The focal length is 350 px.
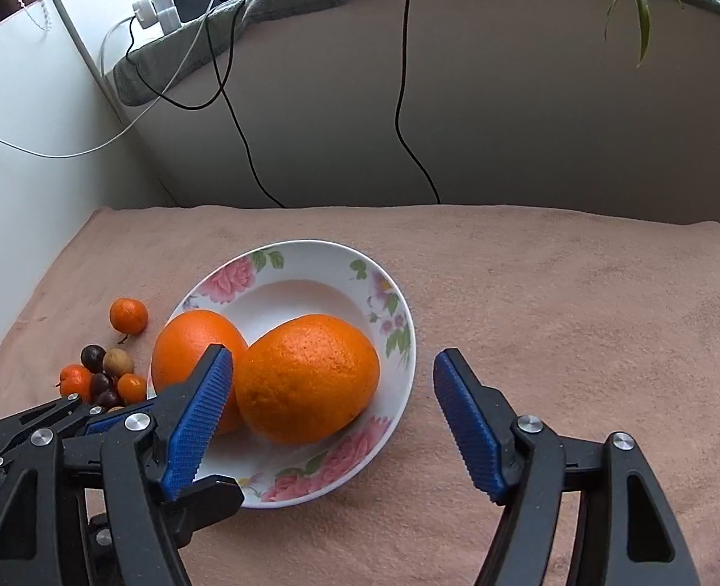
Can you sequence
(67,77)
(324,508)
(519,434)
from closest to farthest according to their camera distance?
(519,434) < (324,508) < (67,77)

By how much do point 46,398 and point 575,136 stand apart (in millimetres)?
647

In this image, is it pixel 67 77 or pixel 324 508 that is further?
pixel 67 77

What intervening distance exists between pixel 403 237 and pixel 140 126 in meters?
0.516

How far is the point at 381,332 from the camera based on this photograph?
0.203 m

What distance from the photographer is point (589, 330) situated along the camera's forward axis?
18.9cm

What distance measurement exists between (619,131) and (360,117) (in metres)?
0.309

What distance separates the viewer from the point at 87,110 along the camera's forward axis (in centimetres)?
39.7

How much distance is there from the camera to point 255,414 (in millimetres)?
143

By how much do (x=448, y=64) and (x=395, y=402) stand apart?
1.040 ft

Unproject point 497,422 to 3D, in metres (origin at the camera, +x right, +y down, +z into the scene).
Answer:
(0.035, 0.033, 0.080)

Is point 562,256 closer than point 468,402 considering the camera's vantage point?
No

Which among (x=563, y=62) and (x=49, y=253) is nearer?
(x=563, y=62)

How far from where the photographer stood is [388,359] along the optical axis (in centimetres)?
19.1

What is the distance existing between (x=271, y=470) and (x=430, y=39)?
380 mm

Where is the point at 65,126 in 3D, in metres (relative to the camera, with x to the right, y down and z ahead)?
(-0.468, -0.256, 0.367)

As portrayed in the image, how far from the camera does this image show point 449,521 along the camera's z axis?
0.495 feet

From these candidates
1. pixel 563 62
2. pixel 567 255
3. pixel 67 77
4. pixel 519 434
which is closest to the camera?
pixel 519 434

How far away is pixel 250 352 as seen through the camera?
161mm

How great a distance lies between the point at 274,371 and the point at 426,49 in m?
0.326

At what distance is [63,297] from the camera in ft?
1.141

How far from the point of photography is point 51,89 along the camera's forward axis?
319mm

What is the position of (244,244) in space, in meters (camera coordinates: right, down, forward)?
(-0.107, -0.045, 0.313)
